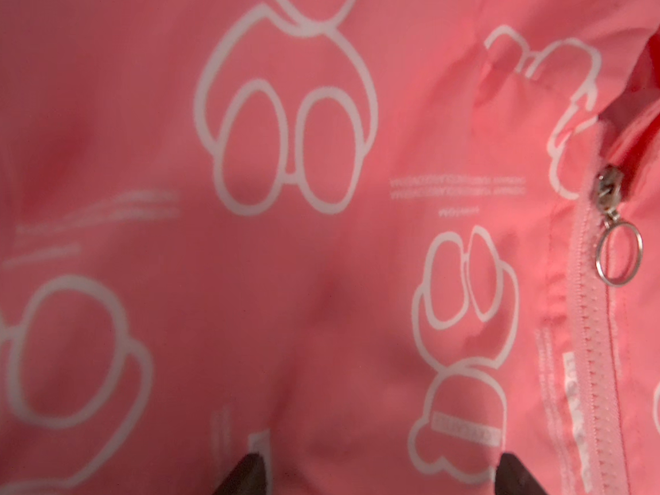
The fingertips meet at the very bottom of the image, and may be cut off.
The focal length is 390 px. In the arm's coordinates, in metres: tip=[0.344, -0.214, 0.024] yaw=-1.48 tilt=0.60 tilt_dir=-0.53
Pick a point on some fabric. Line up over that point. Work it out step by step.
Fabric: at (210, 215)
Spot straight below the gripper: (369, 472)
Gap right in the image ≈ -0.038 m
Gap up in the image ≈ 0.061 m
Image right, in the arm's axes = (cos(yaw), sin(yaw)) = (cos(-1.48), sin(-1.48)) = (0.091, -0.996)
Image up, in the arm's axes = (-sin(yaw), cos(yaw)) = (0.996, 0.091)
Move = gap right × image right + gap up × image up = -0.038 × (0.091, -0.996) + 0.061 × (0.996, 0.091) = (0.057, 0.043) m
Target = tip + move = (0.344, -0.214) + (0.057, 0.043) = (0.401, -0.171) m
Distance to move = √(0.057² + 0.043²) = 0.071 m
Lined up before the move (within 0.02 m)? 0.071 ≥ 0.02, so no
